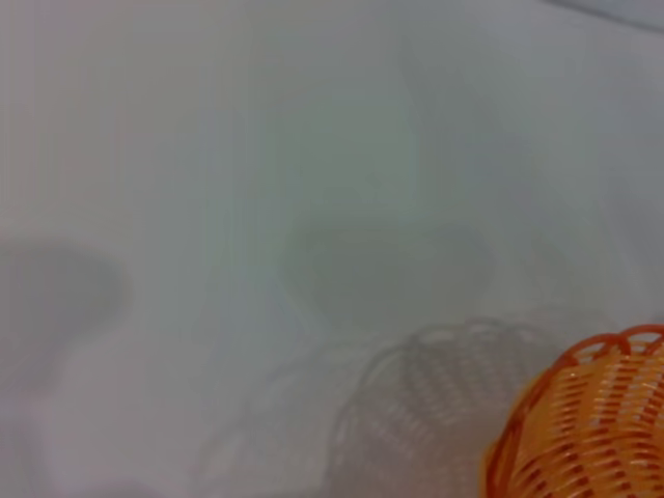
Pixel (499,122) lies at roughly 37 centimeters from the camera.
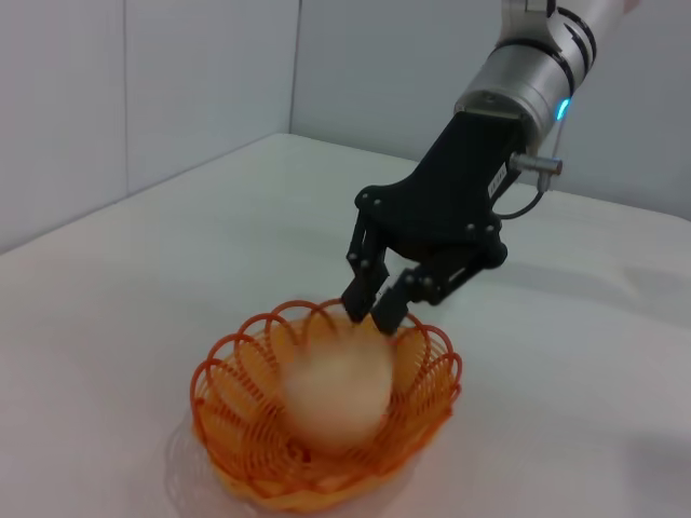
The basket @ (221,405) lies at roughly 35 centimeters from the camera.
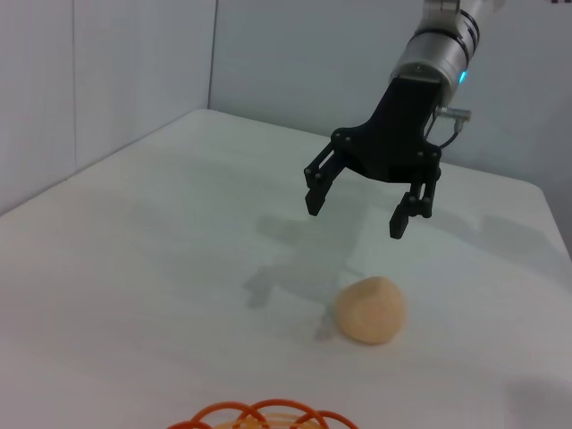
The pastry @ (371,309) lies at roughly 44 centimeters from the camera.
